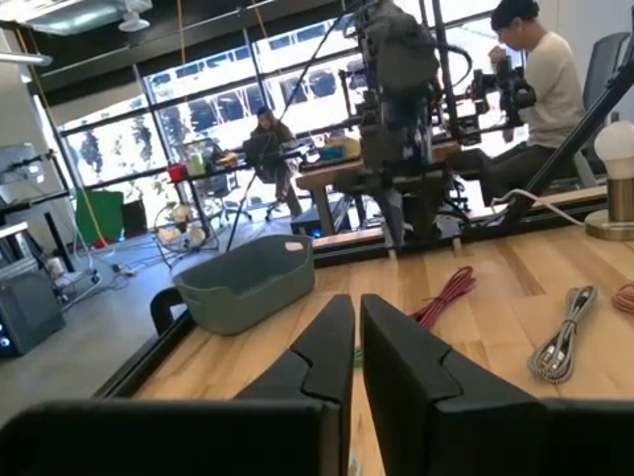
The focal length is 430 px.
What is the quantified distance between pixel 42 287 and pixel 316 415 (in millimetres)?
3842

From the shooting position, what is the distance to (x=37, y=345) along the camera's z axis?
312.9cm

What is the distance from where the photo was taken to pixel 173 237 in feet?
13.983

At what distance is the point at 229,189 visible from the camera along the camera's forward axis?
4.131m

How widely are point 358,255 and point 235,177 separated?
3.494 m

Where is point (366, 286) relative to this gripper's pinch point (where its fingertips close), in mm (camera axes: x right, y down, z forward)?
(65, 53, 543)

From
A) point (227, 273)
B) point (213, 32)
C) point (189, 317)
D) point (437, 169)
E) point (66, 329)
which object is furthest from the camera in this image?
point (213, 32)

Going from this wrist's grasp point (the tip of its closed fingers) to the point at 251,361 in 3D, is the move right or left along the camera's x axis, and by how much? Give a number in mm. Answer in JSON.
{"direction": "left", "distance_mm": 90}

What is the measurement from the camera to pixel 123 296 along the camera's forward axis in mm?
3775

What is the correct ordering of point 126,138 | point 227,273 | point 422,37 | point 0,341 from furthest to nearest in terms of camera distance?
point 126,138 → point 0,341 → point 227,273 → point 422,37

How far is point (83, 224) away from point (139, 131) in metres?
1.172

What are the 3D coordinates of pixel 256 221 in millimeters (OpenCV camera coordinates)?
(-581, -158, 4144)

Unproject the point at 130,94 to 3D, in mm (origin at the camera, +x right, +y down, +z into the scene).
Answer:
(-2038, -1561, 4660)

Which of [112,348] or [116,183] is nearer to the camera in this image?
[112,348]

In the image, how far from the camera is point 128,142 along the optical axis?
4764mm

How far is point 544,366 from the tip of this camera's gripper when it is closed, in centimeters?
33.2

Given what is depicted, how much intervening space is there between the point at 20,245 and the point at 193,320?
3.513 metres

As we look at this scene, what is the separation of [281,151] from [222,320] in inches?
131.70

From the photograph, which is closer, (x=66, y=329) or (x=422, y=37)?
(x=422, y=37)

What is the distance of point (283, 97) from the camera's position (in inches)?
177.98

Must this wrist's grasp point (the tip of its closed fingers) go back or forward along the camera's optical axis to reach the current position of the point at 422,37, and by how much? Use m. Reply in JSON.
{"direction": "forward", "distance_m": 0.333}

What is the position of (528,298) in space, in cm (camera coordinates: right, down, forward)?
(25.1, 7.1, 50.4)

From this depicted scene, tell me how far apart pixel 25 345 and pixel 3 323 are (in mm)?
225

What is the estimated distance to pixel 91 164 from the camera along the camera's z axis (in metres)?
4.850

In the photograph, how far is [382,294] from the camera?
24.15 inches

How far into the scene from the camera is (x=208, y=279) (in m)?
0.697

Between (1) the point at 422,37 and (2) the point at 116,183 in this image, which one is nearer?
(1) the point at 422,37
